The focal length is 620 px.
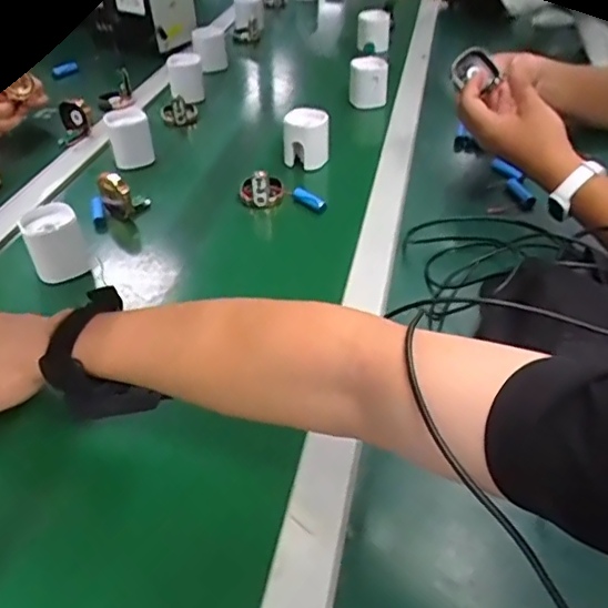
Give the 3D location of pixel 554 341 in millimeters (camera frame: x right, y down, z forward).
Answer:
(201, 30, 495)

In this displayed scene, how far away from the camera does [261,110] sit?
177.4cm

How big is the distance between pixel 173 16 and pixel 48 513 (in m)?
1.091

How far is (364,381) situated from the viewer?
1.061 feet

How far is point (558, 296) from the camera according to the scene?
51.4 cm

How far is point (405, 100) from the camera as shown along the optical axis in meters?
1.094

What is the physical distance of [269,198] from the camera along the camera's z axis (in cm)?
78.9

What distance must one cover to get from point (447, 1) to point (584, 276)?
1312mm

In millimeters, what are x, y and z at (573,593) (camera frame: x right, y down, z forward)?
(164, 176, 375)

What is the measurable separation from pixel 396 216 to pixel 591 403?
0.523m

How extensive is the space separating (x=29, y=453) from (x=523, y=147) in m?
0.638

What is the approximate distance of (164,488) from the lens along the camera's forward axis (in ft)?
1.539

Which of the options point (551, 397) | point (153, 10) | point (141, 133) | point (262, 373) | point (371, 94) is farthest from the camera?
point (153, 10)

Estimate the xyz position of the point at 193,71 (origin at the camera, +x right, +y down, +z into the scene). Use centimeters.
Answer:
(-19.0, -40.0, 106.0)

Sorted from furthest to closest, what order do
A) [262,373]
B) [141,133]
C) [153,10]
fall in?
1. [153,10]
2. [141,133]
3. [262,373]

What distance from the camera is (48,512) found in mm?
458

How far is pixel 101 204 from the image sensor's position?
783 millimetres

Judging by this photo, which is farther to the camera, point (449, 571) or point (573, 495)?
point (449, 571)

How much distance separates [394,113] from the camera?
1.071m

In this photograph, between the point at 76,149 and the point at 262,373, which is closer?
the point at 262,373

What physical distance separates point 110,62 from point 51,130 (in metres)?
0.372

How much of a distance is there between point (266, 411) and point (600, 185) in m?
0.479

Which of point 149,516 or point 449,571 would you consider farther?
point 149,516
